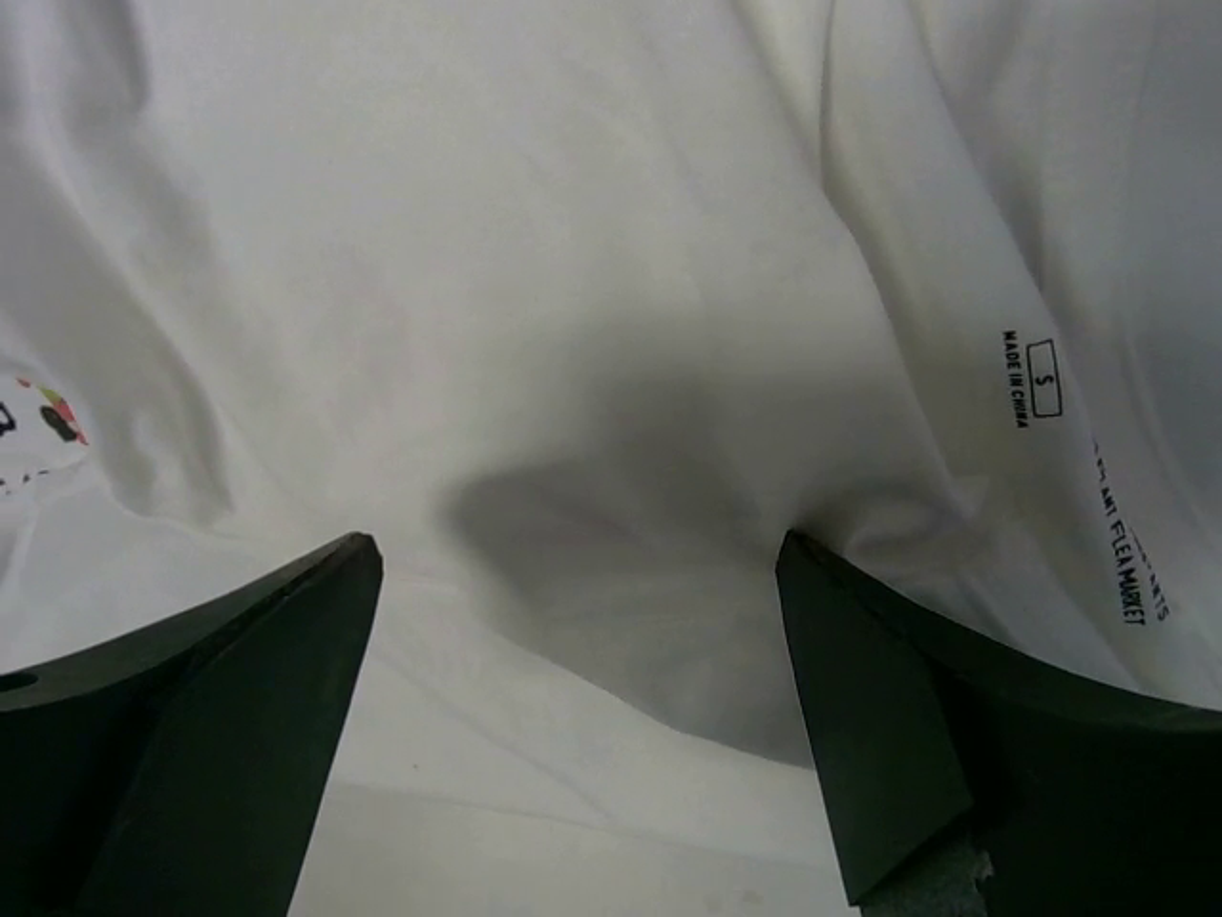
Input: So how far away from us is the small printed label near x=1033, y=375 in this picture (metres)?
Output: The camera is 0.113 metres from the small printed label near x=1033, y=375.
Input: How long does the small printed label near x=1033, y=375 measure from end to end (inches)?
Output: It's about 0.5 inches long.
